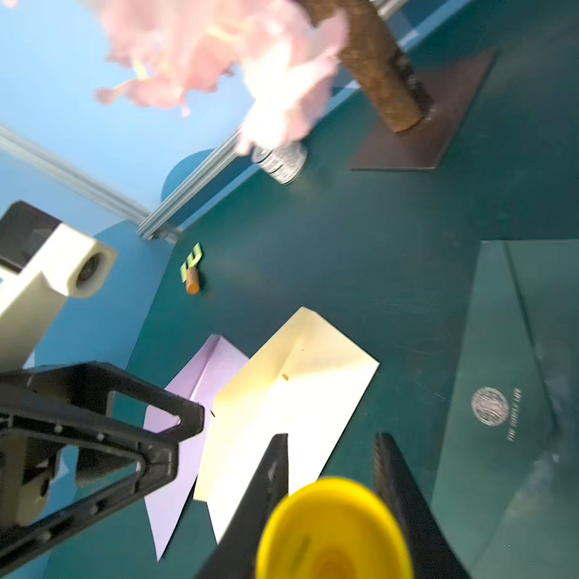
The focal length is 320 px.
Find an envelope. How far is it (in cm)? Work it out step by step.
Location: (297, 391)
Endpoints: (207, 502), (352, 342)
Apparent size = √((352 - 207)² + (502 - 342)²) = 216 px
Real size ≈ 23.1 cm
Depth = focal length × real size / apparent size = 320 × 23.1 / 216 = 34.2 cm
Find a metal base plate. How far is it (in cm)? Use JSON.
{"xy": [413, 149], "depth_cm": 36.8}
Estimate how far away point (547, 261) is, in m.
0.222
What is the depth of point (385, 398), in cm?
25.9
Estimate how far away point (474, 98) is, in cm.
34.0
